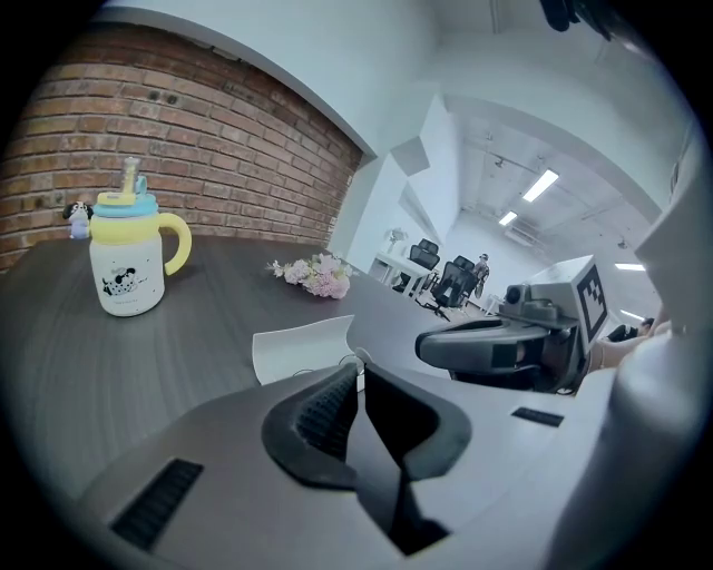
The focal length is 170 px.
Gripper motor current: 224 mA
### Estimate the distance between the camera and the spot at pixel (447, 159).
1.96 meters

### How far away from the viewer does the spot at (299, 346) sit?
0.24 meters

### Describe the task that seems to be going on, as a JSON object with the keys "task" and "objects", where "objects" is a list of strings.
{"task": "handling a curved white item on a table with grippers", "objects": ["curved white item", "pink flowers", "cup with yellow handle"]}

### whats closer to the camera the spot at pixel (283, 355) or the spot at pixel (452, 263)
The spot at pixel (283, 355)

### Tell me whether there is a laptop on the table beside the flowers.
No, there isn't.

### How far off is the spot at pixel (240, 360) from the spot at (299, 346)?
0.08 meters

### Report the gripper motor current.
224 mA

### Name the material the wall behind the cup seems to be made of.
Brick

